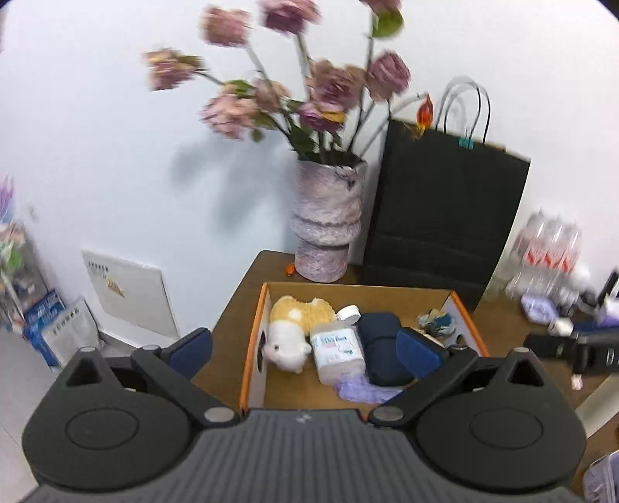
please estimate depth for the surface at [485, 122]
Answer:
roughly 43.9 cm
How far apart are the surface at [238, 245] and the surface at [424, 29] in real space, point to point?
Answer:
roughly 64.4 cm
Say which is nearer to the lens: the surface at [238, 245] or the surface at [424, 29].
Answer:
the surface at [424, 29]
